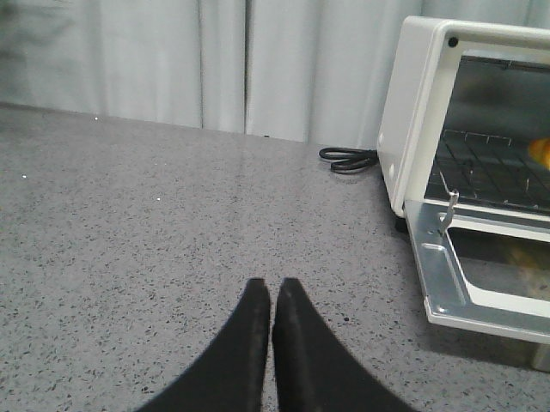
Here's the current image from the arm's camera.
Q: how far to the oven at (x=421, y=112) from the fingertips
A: From the fingertips, the distance to the oven at (x=421, y=112) comes to 29.7 cm.
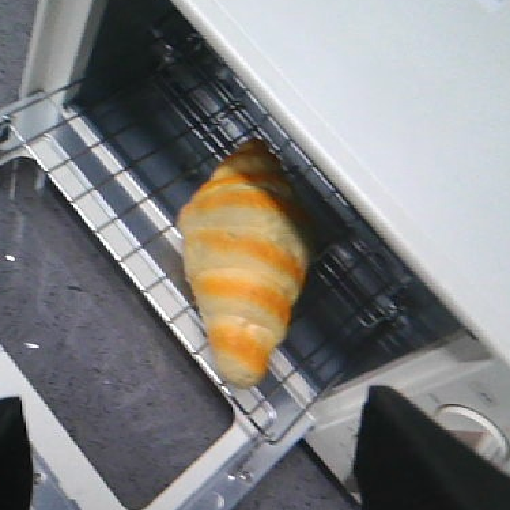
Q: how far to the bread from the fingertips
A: From the fingertips, the distance to the bread comes to 24.3 cm.
